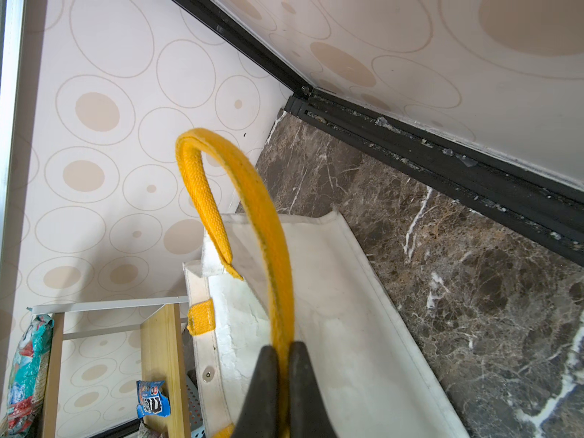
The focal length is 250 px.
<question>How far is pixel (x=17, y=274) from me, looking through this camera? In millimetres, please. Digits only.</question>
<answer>440</answer>
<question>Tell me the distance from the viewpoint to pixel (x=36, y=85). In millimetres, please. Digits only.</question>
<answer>333</answer>
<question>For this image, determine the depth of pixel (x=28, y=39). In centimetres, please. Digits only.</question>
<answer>30.7</answer>
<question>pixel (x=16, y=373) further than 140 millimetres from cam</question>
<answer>yes</answer>
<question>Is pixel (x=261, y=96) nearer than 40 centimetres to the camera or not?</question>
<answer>no</answer>
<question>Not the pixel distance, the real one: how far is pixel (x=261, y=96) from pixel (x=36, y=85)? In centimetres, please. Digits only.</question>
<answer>36.8</answer>
